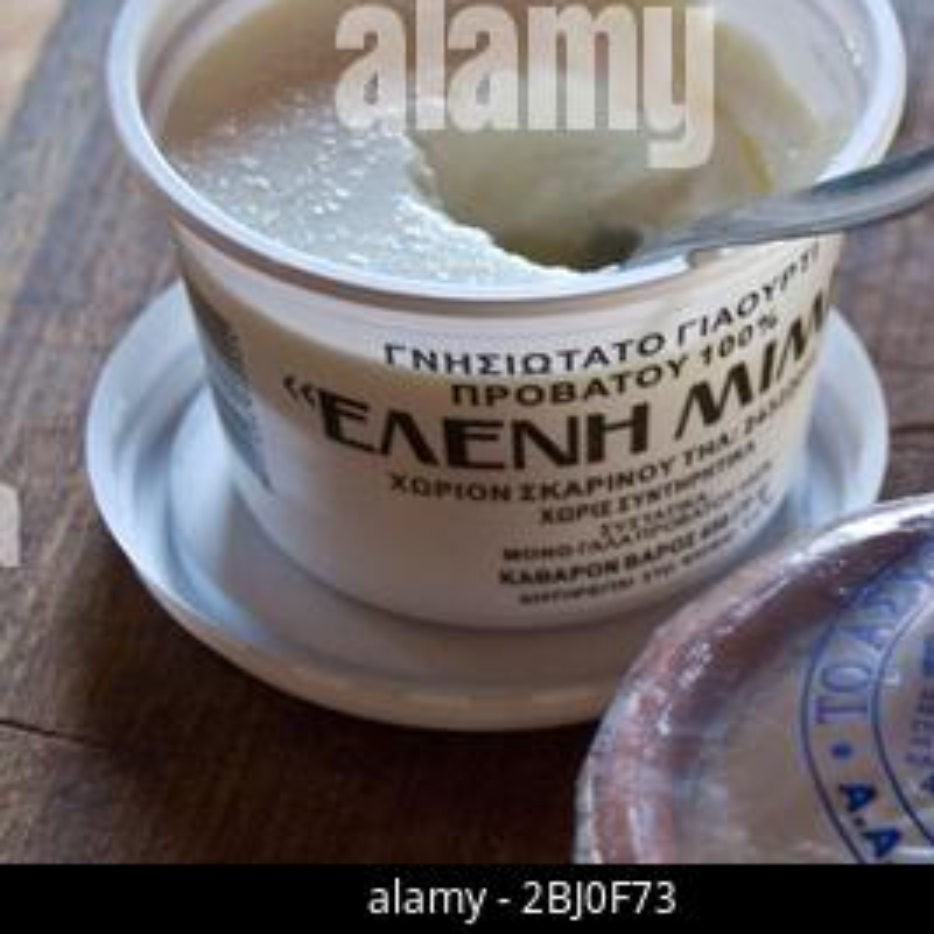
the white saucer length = 12 cm
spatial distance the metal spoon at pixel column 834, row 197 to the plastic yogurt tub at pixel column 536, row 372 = 5 cm
